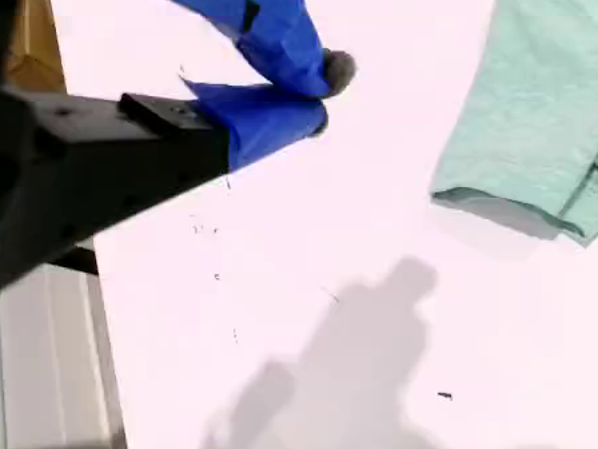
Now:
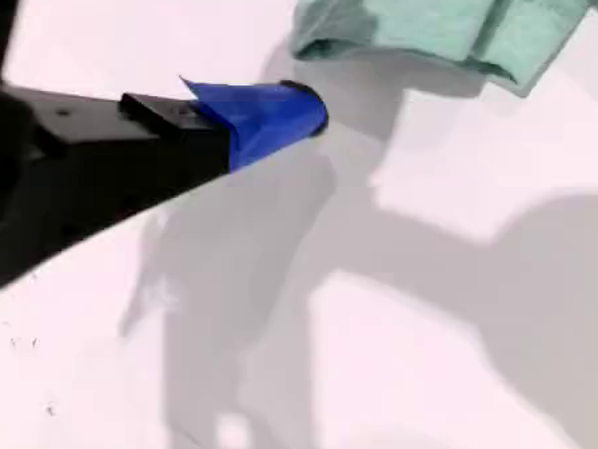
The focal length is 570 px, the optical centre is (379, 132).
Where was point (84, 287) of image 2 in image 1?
[251, 188]
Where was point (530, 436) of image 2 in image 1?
[575, 297]
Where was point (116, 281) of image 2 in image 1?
[281, 185]
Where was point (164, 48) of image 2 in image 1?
[375, 40]
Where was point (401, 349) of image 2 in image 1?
[496, 242]
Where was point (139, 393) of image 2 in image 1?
[272, 264]
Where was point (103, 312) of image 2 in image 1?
[261, 206]
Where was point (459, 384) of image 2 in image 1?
[533, 265]
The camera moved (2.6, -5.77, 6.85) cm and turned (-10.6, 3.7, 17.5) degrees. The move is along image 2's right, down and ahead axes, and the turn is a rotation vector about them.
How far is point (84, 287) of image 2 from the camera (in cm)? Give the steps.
In image 1: (251, 188)
Lens distortion: too large to triangulate
Depth ≈ 19.6 cm
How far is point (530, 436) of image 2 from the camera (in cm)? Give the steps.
In image 1: (575, 297)
Lens distortion: too large to triangulate
Depth ≈ 10.7 cm
